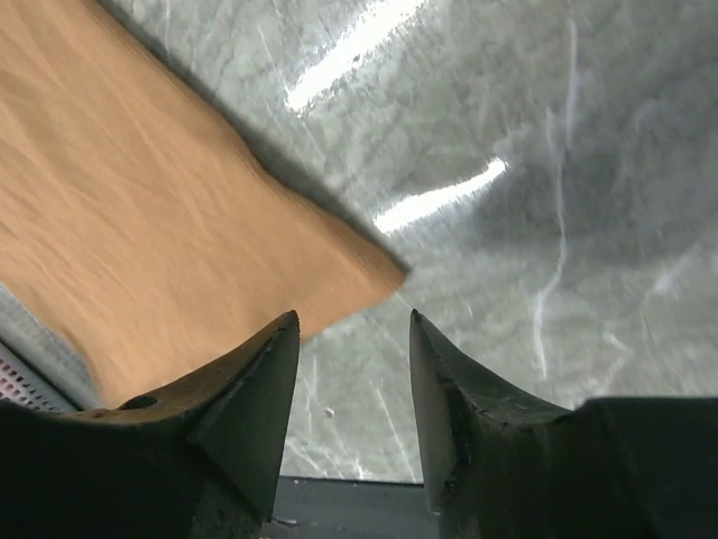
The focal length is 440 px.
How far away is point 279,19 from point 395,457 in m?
0.252

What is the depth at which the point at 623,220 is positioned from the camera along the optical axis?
131mm

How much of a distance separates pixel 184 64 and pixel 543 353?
18.1cm

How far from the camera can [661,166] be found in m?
0.118

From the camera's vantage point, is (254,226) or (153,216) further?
(153,216)

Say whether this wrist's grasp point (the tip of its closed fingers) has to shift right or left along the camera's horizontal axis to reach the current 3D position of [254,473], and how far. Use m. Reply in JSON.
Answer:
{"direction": "left", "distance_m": 0.019}

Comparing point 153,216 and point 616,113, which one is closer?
point 616,113

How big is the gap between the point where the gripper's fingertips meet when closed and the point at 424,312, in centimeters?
5.2

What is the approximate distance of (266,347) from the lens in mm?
107

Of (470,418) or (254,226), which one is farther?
(254,226)

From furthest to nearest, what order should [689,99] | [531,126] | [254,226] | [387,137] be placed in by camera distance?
[254,226] > [387,137] > [531,126] > [689,99]

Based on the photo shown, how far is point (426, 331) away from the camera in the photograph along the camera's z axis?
0.393 ft

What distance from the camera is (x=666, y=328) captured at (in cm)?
14.5

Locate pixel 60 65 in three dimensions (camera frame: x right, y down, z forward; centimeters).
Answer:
(-14.2, -9.3, 20.2)

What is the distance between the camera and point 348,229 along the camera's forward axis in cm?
18.2

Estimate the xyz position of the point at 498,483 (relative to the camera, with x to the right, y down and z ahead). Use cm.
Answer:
(1.6, 2.7, 5.5)

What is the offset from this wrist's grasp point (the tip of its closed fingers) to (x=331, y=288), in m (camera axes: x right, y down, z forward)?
(-0.011, -0.009, 0.052)

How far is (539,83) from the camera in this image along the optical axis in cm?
11.9

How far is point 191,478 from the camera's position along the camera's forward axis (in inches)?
2.44

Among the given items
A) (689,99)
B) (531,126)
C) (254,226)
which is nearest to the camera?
(689,99)

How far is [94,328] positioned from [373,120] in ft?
1.123

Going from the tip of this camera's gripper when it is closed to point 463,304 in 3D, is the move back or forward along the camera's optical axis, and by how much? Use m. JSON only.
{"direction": "forward", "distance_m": 0.030}

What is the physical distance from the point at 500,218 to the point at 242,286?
14.6cm

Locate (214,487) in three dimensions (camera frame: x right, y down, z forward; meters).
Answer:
(-0.025, 0.036, 0.071)

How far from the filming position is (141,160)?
0.702 ft

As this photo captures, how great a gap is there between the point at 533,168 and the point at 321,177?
7.9 centimetres

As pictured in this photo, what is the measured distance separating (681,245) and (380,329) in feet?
0.412
